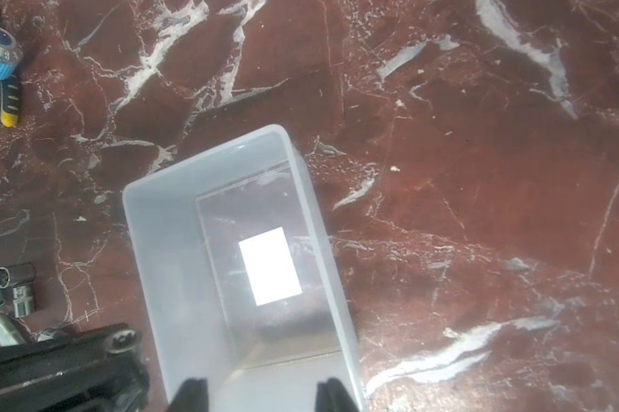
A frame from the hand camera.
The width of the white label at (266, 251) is 35 millimeters.
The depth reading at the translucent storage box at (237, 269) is 275 millimeters.
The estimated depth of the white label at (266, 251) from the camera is 268 millimeters.
